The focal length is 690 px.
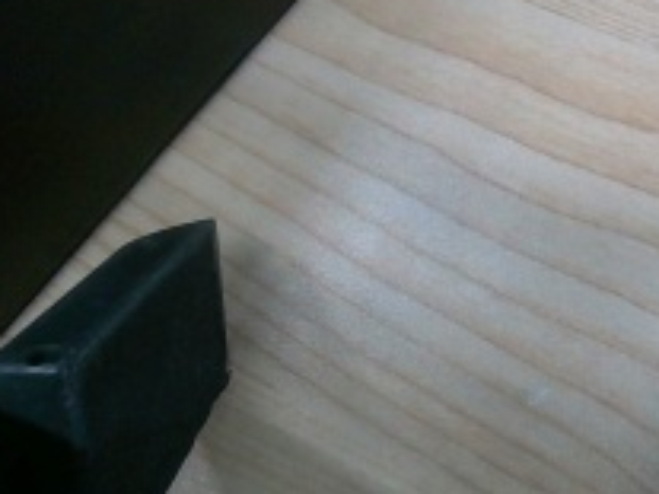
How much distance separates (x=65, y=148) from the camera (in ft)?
0.34

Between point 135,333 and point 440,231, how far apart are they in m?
0.06

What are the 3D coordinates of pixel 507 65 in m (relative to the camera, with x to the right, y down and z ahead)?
(0.033, -0.034, 0.124)

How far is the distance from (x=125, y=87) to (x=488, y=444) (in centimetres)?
7.5

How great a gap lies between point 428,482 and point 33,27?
77mm

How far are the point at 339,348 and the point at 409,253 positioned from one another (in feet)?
0.06

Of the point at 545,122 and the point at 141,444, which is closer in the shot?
the point at 141,444

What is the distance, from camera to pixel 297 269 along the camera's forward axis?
11.2cm

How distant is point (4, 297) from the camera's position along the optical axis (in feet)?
0.36

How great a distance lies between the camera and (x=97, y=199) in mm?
115

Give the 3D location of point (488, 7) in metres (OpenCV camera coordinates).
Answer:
(0.031, -0.047, 0.131)

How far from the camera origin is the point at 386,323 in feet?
0.35

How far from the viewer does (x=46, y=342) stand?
0.07m

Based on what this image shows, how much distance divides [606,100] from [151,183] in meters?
0.08

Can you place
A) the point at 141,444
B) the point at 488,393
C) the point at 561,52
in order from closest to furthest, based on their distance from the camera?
1. the point at 141,444
2. the point at 488,393
3. the point at 561,52

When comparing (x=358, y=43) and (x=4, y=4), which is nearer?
(x=4, y=4)

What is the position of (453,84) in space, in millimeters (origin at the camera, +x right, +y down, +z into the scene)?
(23, -30, 124)

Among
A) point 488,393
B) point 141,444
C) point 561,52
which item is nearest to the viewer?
point 141,444

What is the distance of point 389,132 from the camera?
121mm

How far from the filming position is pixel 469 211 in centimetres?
11.2

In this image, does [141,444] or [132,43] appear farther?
[132,43]

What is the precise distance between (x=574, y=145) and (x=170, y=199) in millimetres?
69

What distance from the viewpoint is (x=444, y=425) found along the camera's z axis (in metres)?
0.10
